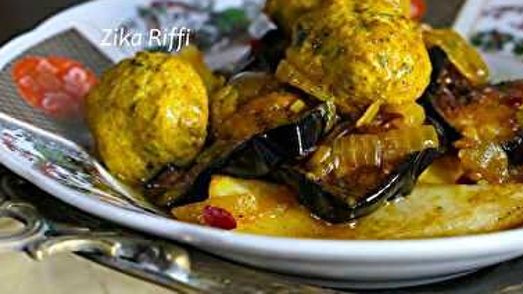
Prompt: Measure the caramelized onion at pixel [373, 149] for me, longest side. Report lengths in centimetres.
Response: 3.8

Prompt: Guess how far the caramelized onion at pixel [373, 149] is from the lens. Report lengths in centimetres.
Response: 44.9

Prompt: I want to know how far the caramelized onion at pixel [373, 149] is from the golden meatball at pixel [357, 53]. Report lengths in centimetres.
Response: 2.9

